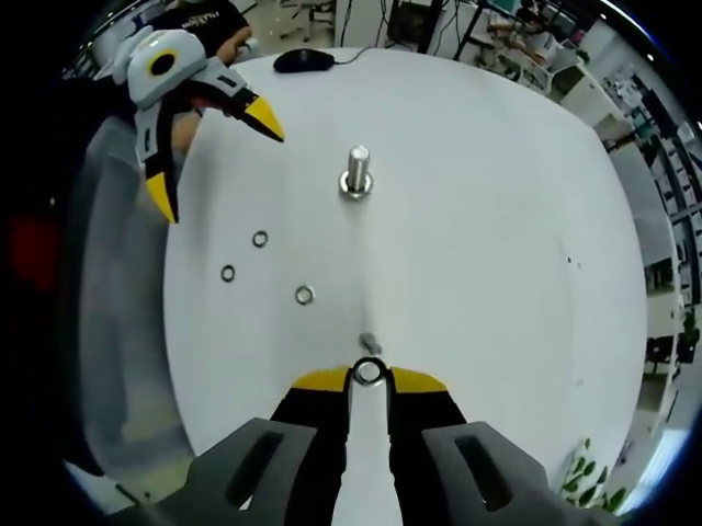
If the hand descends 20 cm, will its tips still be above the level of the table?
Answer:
Nope
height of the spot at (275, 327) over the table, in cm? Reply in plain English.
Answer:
It's 0.0 cm up.
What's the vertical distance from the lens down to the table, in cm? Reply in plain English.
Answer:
It's 22.9 cm up.
